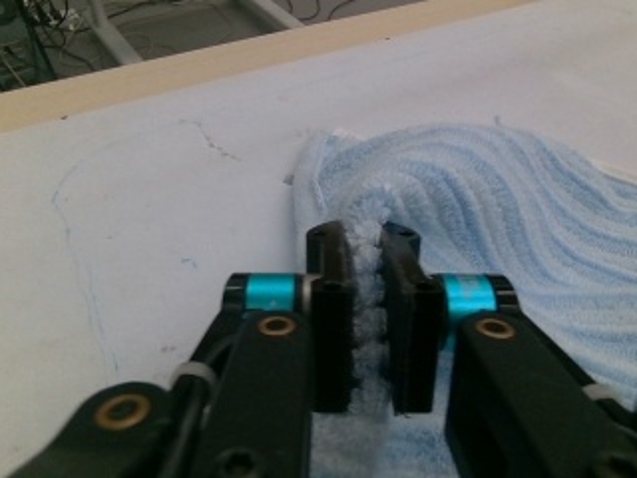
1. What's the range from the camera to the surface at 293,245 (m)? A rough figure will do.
Approximately 0.17 metres.
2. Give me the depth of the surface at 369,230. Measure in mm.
Maybe 106 millimetres.
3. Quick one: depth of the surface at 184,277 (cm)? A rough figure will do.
Somewhere near 16 centimetres.
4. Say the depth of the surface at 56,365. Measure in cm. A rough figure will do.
The depth is 14 centimetres.
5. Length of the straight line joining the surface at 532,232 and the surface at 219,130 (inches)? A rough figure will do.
~6 inches
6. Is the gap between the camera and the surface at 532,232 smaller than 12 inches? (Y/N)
Y
